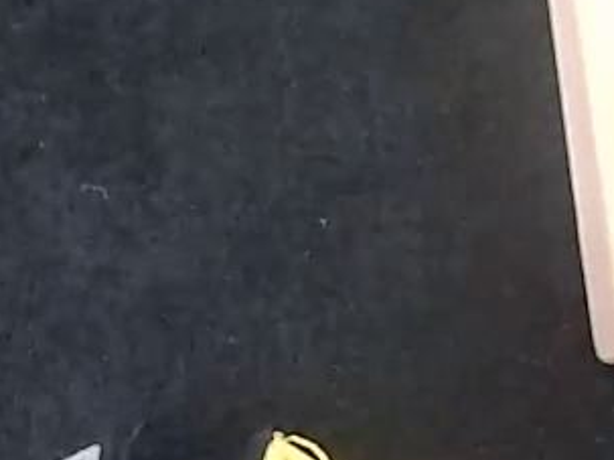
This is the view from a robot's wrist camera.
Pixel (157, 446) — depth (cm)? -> 13.0
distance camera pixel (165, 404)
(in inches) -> 5.2
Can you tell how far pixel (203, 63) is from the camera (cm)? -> 14.1
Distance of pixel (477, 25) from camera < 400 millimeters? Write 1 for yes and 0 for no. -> 1
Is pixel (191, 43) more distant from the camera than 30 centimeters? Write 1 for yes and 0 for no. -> 0
